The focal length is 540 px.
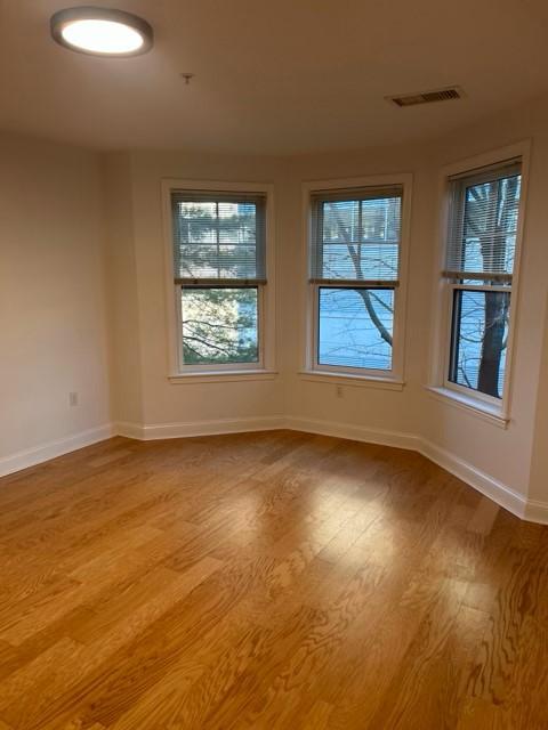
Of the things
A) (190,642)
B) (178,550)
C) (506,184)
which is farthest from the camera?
(506,184)

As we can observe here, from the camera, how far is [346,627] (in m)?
2.26

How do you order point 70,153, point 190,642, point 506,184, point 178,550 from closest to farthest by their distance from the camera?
point 190,642, point 178,550, point 506,184, point 70,153

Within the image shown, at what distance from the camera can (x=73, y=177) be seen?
13.7ft

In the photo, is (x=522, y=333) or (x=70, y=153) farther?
(x=70, y=153)

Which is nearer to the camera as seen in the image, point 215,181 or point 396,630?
point 396,630

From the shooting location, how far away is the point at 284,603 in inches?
95.3

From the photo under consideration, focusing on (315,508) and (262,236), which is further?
(262,236)

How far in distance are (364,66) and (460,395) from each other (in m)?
2.33

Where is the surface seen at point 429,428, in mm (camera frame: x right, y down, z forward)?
(1219, 496, 4230)

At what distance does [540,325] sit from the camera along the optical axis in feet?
9.91

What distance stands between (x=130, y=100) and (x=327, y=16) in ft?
4.60

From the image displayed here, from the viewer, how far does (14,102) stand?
2.97 metres

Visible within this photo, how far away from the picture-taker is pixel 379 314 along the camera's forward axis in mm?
4453

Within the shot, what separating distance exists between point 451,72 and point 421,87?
0.22 m

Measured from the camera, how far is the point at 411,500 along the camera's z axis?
3463mm

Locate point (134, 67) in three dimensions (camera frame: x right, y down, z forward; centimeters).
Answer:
(-64, -137, 249)

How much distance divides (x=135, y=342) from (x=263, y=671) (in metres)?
3.05

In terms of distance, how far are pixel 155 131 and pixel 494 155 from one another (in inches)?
86.3

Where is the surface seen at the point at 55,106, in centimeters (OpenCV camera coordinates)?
(-124, -147, 308)

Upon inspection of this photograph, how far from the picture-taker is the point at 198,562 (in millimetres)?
2740

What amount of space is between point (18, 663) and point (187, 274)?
313cm

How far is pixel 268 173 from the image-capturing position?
176 inches
